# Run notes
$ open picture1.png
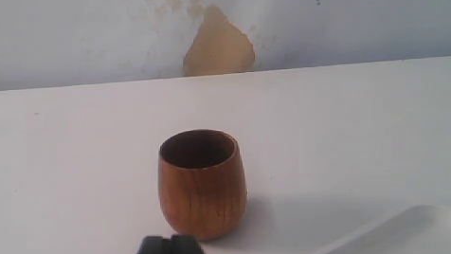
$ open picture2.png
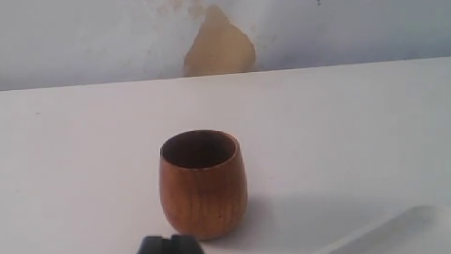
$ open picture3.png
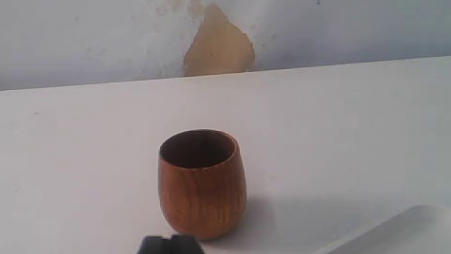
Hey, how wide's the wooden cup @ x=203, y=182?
About 7.2 centimeters.

